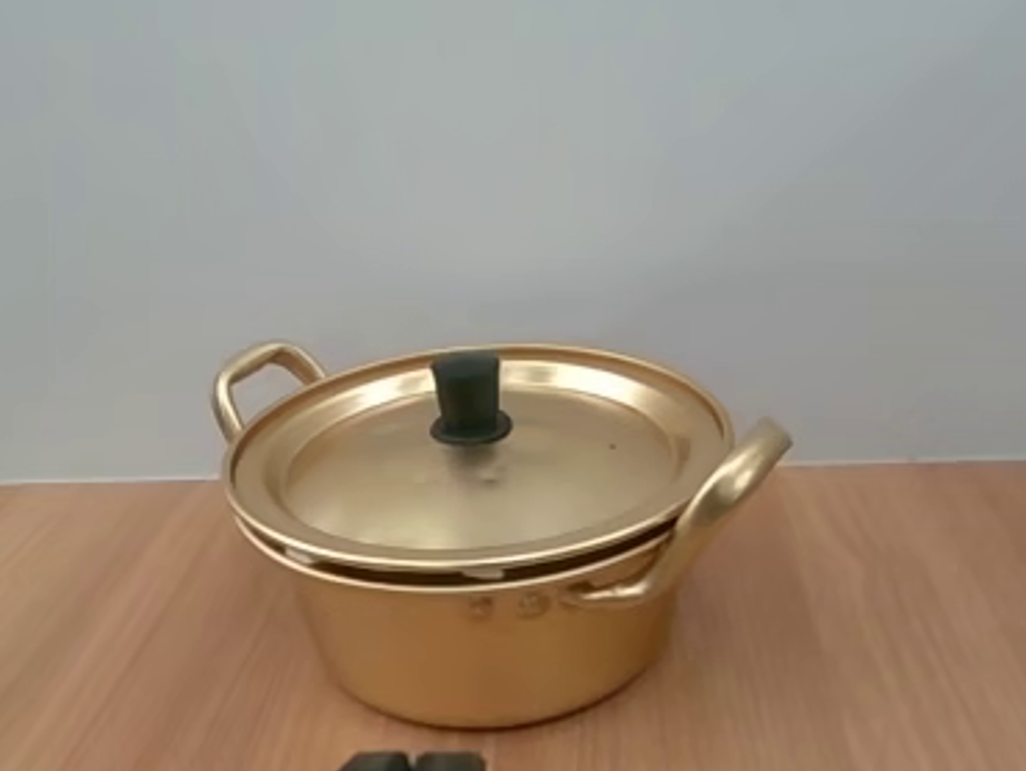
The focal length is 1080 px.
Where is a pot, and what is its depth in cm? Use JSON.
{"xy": [486, 520], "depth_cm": 31.2}
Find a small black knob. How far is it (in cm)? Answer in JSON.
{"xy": [467, 375], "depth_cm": 34.7}
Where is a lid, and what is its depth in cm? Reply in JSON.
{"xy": [508, 456], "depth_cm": 34.5}
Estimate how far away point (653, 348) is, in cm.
47.4
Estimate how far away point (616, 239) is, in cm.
44.9
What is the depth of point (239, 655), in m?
0.394
